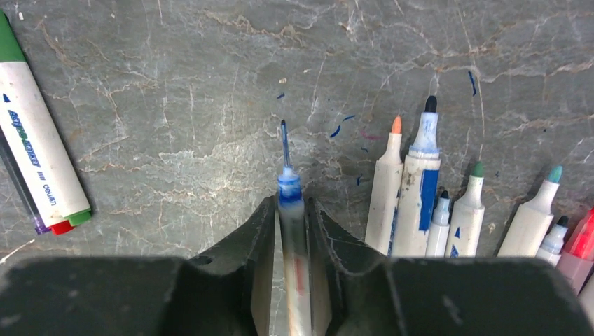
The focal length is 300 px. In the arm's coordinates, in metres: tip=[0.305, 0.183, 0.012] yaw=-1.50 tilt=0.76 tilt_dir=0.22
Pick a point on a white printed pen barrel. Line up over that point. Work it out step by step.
White printed pen barrel: pixel (27, 125)
Going straight down, the gripper lands at: (292, 203)
Gap right in the picture ≈ -0.144 m
Gap up in the picture ≈ 0.038 m
Picture right, in the arm's axes = (cos(yaw), sin(yaw)) = (cos(-1.50), sin(-1.50)) = (0.071, -0.997)
Picture up, in the arm's axes = (-sin(yaw), cos(yaw)) = (0.997, 0.071)
Move = gap right × picture right + gap up × picture up = -0.144 × (0.071, -0.997) + 0.038 × (0.997, 0.071) = (0.028, 0.146) m
New position = tip + move = (0.305, 0.183) + (0.028, 0.146) = (0.333, 0.329) m
Distance to move = √(0.028² + 0.146²) = 0.149 m
Lined up to begin with (within 0.02 m)? 0.149 ≥ 0.02, so no
